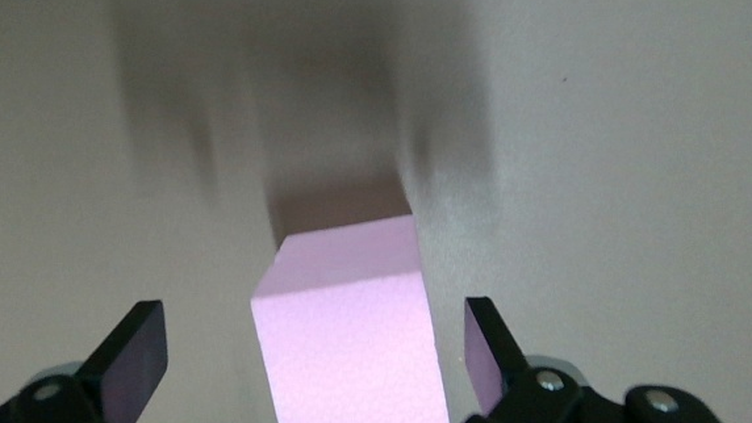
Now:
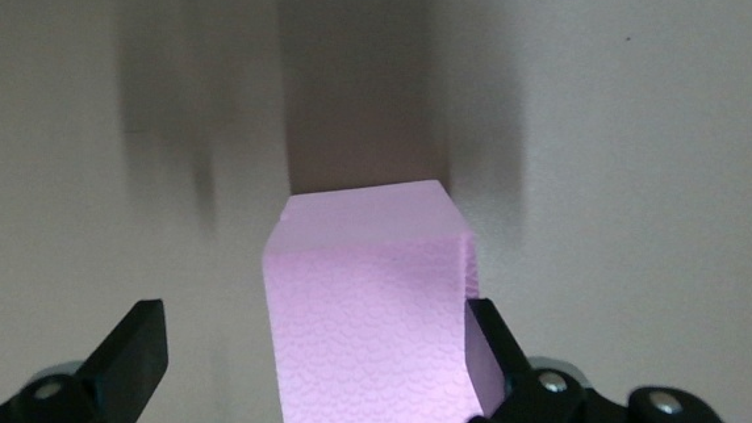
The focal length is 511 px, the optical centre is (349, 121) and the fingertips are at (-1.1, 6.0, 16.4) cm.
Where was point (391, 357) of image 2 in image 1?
[363, 378]
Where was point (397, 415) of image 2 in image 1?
out of view
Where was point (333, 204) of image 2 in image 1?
[316, 244]
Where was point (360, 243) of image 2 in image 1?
[331, 285]
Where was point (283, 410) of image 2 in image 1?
out of view
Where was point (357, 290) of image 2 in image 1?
[330, 324]
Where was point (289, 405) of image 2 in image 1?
[284, 419]
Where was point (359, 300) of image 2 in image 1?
[332, 332]
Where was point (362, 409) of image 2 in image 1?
[344, 421]
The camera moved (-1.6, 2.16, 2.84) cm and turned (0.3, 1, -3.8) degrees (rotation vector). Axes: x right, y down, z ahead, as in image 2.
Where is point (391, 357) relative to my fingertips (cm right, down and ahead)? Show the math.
Same point in image 1: (363, 378)
Lens distortion: small
Without the rotation = (363, 378) rotated by (-0.3, -1, 3.8) degrees = (337, 381)
Shift in x = 337 - 391 = -54 px
Pixels from centre = 337 - 349 = -12 px
Depth = (focal length * move right - pixels from centre * move ahead) / shift = (511 * (-1.6) - (-12) * 2.84) / (-54) = (-817.6 - (-34.08)) / (-54) = -783.52 / (-54) = 14.5 cm
Right of the camera = (x - centre x) * depth / focal length = (391 - 349) * 14.5 / 511 = 1.2 cm
Down from the camera = (y - centre y) * depth / focal length = (357 - 121) * 14.5 / 511 = 6.7 cm
Offset = (right, down, depth) - fingertips = (1.2, 6.7, 14.5) - (-1.1, 6.0, 16.4) = (2.3, 0.7, -1.9) cm
Between the fingers? maybe
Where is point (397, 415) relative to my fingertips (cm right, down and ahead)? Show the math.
Same point in image 1: out of view, so can't triangulate
Depth ≈ 14.8 cm
Right of the camera = (x - centre x) * depth / focal length = (397 - 349) * 14.8 / 511 = 1.4 cm
Down from the camera = (y - centre y) * depth / focal length = (415 - 121) * 14.8 / 511 = 8.5 cm
Offset = (right, down, depth) - fingertips = (1.4, 8.5, 14.8) - (-1.1, 6.0, 16.4) = (2.5, 2.5, -1.6) cm
Between the fingers? no
